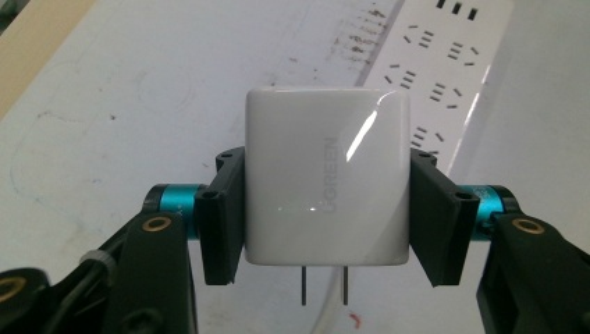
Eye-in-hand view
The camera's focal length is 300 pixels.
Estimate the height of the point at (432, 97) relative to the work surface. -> 1.0 inches
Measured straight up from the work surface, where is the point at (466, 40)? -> 1.1 inches
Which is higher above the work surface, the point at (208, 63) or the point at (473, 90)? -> the point at (473, 90)
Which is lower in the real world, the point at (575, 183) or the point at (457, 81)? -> the point at (575, 183)
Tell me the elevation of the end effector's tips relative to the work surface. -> 5.3 inches
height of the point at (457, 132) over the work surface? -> 1.1 inches
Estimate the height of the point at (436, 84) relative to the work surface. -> 1.1 inches
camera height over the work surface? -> 9.7 inches
